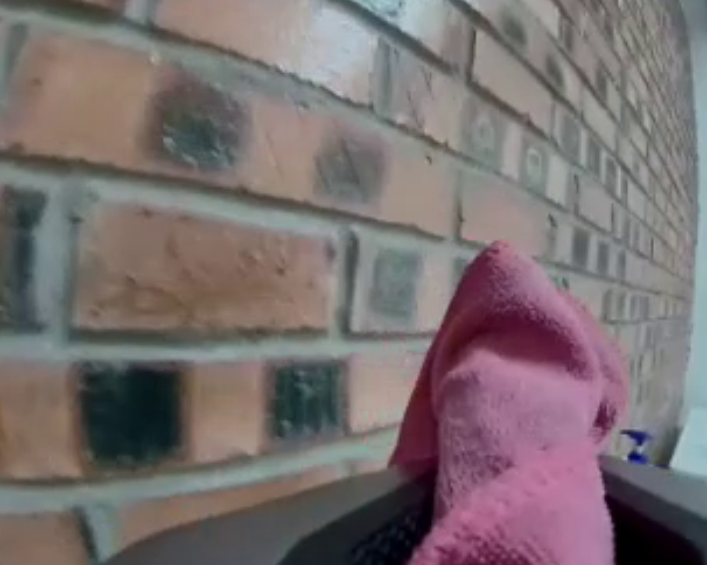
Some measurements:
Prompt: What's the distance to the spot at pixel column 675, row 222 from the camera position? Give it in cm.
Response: 62.0cm

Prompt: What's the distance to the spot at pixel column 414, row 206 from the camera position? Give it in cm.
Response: 21.0cm

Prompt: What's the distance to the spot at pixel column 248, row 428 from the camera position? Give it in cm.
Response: 16.8cm

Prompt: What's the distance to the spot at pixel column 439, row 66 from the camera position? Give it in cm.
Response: 21.2cm

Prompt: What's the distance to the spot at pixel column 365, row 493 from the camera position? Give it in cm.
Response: 8.5cm

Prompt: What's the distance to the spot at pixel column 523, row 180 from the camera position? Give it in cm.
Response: 26.6cm

